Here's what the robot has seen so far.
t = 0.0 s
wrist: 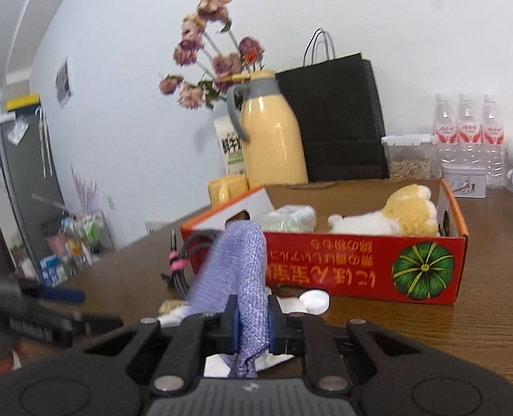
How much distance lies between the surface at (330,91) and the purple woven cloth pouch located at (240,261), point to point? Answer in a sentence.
The distance is about 59.2 cm.

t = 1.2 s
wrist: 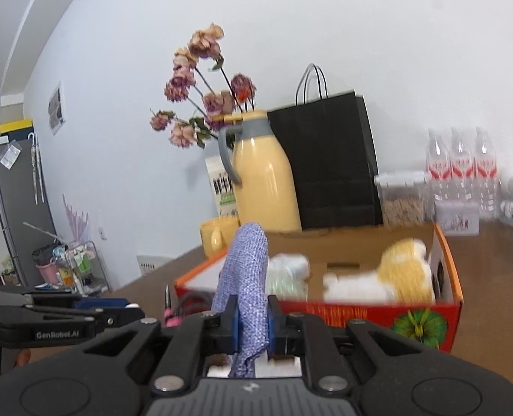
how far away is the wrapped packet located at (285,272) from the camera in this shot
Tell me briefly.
About 39.0 cm.

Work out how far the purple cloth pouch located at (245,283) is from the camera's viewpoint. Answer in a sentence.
That's 12.8 cm.

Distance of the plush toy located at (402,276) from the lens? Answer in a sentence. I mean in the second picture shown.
I'd estimate 22.9 cm.

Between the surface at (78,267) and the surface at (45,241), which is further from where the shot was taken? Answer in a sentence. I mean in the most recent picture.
It would be the surface at (45,241).

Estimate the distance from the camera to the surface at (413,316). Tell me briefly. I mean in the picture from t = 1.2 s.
Estimated at 20.0 cm.

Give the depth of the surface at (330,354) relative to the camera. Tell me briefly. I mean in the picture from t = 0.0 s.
6.5 cm from the camera.

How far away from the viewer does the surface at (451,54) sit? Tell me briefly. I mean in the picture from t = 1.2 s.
48.9 cm or so.

